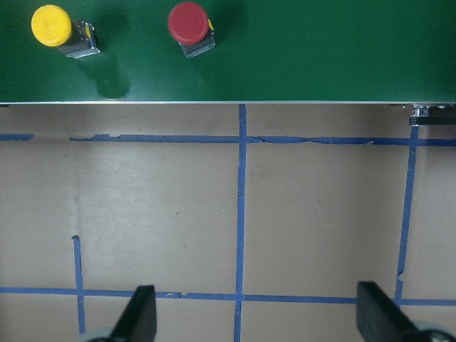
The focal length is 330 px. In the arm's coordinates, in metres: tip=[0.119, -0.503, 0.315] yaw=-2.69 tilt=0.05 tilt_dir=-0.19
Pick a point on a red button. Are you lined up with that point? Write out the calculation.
Red button: at (187, 19)
Spot straight below the gripper: (246, 192)
Error right in the picture ≈ -0.057 m
Error up in the picture ≈ 0.193 m
Picture right, in the arm's axes = (cos(yaw), sin(yaw)) = (cos(-2.69), sin(-2.69)) = (-0.900, -0.436)
Picture up, in the arm's axes = (-sin(yaw), cos(yaw)) = (0.436, -0.900)
Move = error right * picture right + error up * picture up = -0.057 * (-0.900, -0.436) + 0.193 * (0.436, -0.900) = (0.135, -0.149) m
New position = tip + move = (0.119, -0.503) + (0.135, -0.149) = (0.254, -0.652) m
Length of the move = sqrt(0.135^2 + (-0.149)^2) = 0.201 m
Lined up (within 0.02 m)? 0.201 >= 0.02, so no
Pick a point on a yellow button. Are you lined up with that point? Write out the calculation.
Yellow button: at (51, 23)
Spot straight below the gripper: (246, 192)
Error right in the picture ≈ -0.187 m
Error up in the picture ≈ 0.191 m
Picture right, in the arm's axes = (cos(yaw), sin(yaw)) = (cos(-2.69), sin(-2.69)) = (-0.900, -0.436)
Picture up, in the arm's axes = (-sin(yaw), cos(yaw)) = (0.436, -0.900)
Move = error right * picture right + error up * picture up = -0.187 * (-0.900, -0.436) + 0.191 * (0.436, -0.900) = (0.252, -0.090) m
New position = tip + move = (0.119, -0.503) + (0.252, -0.090) = (0.371, -0.593) m
Length of the move = sqrt(0.252^2 + (-0.090)^2) = 0.268 m
Lined up (within 0.02 m)? 0.268 >= 0.02, so no
